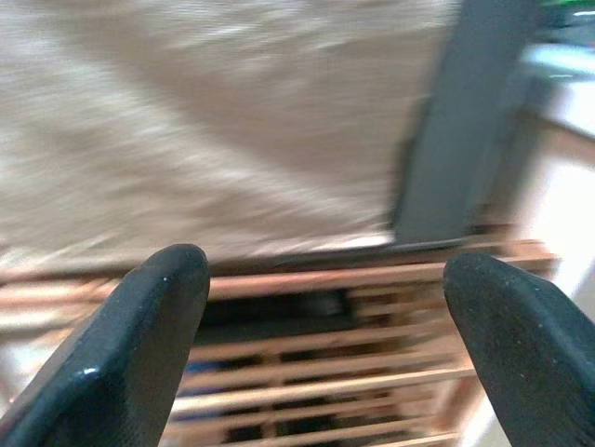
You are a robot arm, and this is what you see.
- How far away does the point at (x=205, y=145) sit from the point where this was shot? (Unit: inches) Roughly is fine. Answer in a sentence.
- From the lens, the point at (x=205, y=145) is about 11 in away.
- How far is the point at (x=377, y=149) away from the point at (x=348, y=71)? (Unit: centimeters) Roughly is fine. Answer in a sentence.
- Going straight from the point at (x=377, y=149) to the point at (x=348, y=71) covers 6 cm.
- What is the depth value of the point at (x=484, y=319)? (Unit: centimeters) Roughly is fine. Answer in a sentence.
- The point at (x=484, y=319) appears at a camera distance of 8 cm.
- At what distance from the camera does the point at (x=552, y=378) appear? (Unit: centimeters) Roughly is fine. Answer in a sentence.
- The camera is separated from the point at (x=552, y=378) by 6 cm.
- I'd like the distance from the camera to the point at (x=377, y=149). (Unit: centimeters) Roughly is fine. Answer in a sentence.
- In camera coordinates, the point at (x=377, y=149) has a depth of 28 cm.
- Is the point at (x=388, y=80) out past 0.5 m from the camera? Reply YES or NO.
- NO
